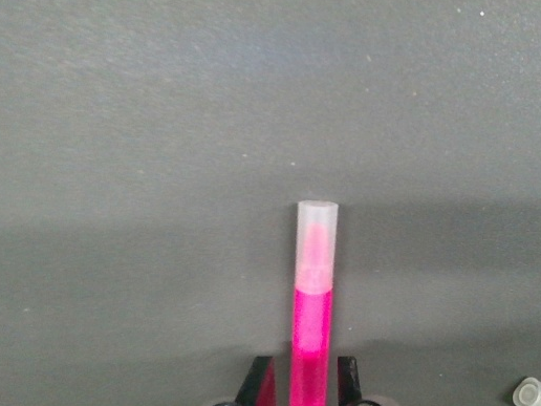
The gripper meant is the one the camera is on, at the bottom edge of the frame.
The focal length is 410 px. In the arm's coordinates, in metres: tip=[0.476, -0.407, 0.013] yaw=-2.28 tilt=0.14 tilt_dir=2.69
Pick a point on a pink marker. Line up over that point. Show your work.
Pink marker: at (318, 216)
Where the gripper would land: (306, 386)
Error right in the image ≈ 0.006 m
Error up in the image ≈ 0.073 m
Image right, in the arm's axes = (cos(yaw), sin(yaw)) = (cos(-2.28), sin(-2.28)) = (-0.651, -0.759)
Image up, in the arm's axes = (-sin(yaw), cos(yaw)) = (0.759, -0.651)
Move = error right × image right + error up × image up = 0.006 × (-0.651, -0.759) + 0.073 × (0.759, -0.651) = (0.052, -0.052) m
New position = tip + move = (0.476, -0.407) + (0.052, -0.052) = (0.528, -0.459) m
Length of the move = √(0.052² + (-0.052)²) = 0.074 m
Lined up to begin with (within 0.02 m)? 0.074 ≥ 0.02, so no
